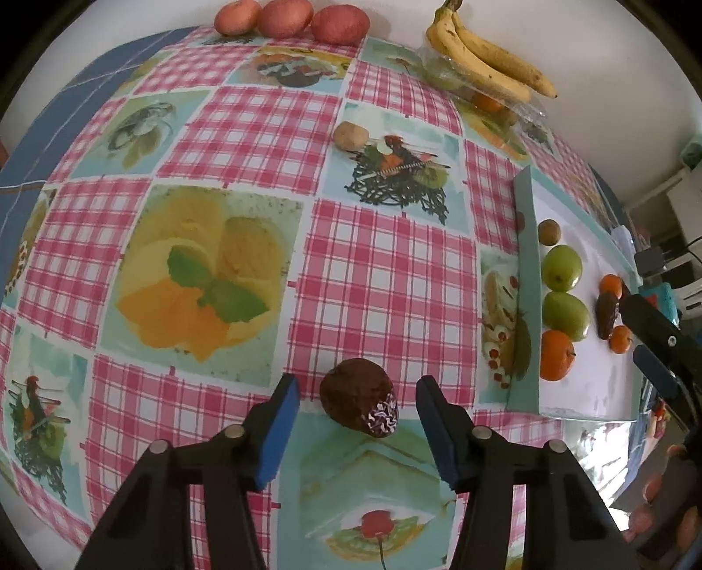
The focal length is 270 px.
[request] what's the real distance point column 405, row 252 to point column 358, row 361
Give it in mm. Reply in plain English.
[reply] I'd say 83 mm.
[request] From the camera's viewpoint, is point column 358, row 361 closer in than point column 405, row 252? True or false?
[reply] True
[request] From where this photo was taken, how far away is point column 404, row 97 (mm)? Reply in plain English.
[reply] 218 mm.
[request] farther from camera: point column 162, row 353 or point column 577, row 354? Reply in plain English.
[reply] Point column 577, row 354 is farther.
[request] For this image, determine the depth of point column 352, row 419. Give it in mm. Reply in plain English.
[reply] Point column 352, row 419 sits about 119 mm away.
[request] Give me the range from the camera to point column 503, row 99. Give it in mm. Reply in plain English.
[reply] Close to 222 mm.
